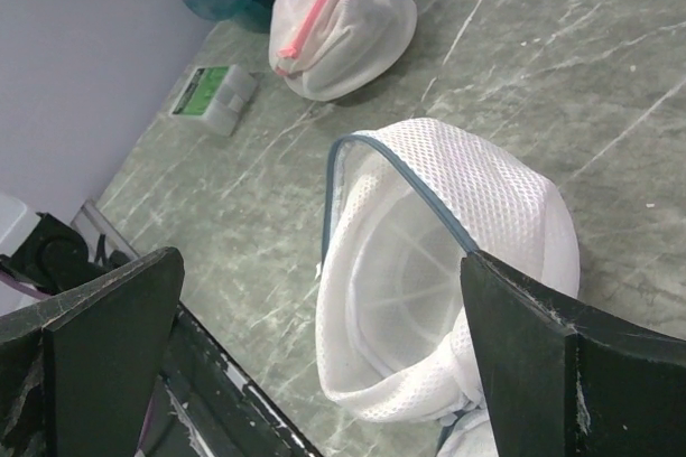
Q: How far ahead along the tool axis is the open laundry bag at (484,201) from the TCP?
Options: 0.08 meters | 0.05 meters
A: 0.08 meters
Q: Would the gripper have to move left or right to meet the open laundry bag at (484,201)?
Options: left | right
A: right
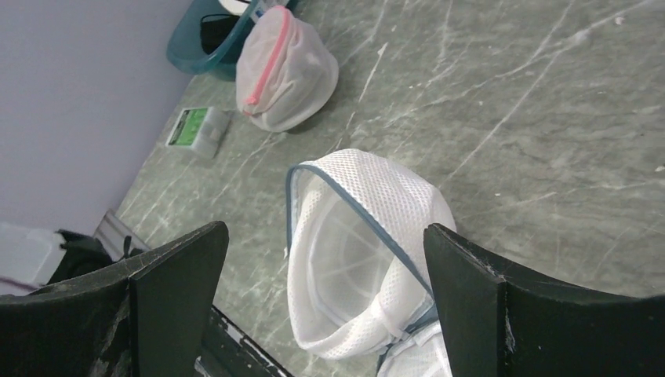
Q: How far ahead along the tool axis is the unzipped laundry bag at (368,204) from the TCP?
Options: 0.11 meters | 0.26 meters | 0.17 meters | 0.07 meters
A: 0.07 meters
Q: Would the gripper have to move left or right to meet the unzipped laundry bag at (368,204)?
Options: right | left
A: right
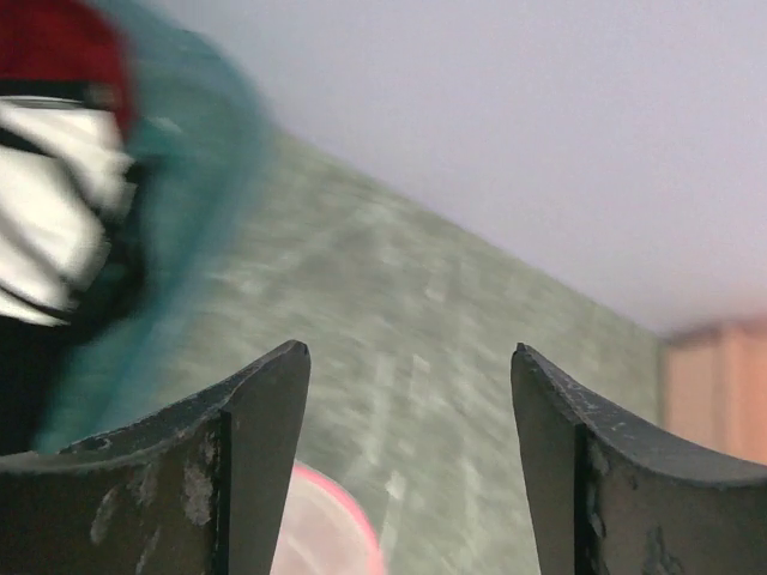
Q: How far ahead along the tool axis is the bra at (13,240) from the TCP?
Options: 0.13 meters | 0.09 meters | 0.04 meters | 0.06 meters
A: 0.13 meters
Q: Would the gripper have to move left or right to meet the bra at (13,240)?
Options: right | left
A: left
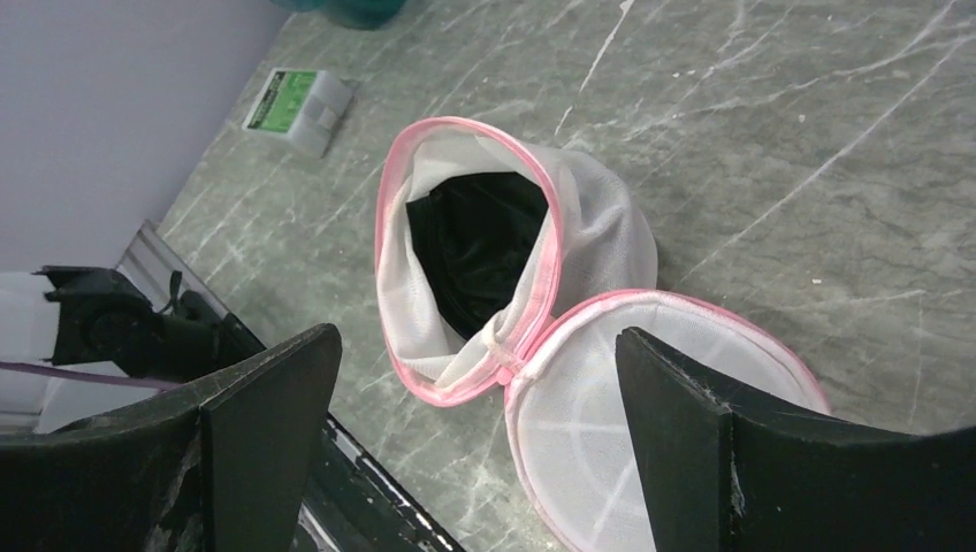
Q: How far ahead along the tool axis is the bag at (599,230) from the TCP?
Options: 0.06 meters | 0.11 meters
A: 0.11 meters
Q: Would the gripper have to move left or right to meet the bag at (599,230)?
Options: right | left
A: right
